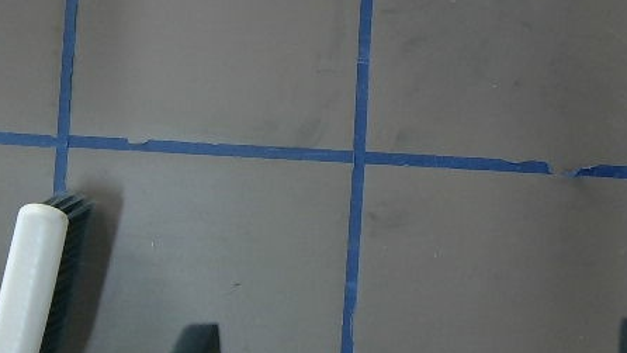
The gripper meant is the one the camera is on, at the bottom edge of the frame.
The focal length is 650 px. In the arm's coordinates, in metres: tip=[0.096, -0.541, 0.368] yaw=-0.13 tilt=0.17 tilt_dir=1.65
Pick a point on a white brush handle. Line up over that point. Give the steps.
White brush handle: pixel (38, 236)
Spot straight below the gripper: (401, 203)
Gap right in the picture: about -0.265 m
Gap up in the picture: about -0.017 m
Picture right, in the arm's axes = (cos(yaw), sin(yaw)) = (cos(-0.13), sin(-0.13)) = (0.992, -0.130)
Picture up, in the arm's axes = (-sin(yaw), cos(yaw)) = (0.130, 0.992)
Move = gap right * picture right + gap up * picture up = -0.265 * (0.992, -0.130) + (-0.017) * (0.130, 0.992) = (-0.265, 0.018) m
Target = tip + move = (0.096, -0.541) + (-0.265, 0.018) = (-0.169, -0.523) m
Distance to move = sqrt((-0.265)^2 + 0.018^2) = 0.266 m
Already lined up (within 0.02 m)? 0.266 >= 0.02, so no
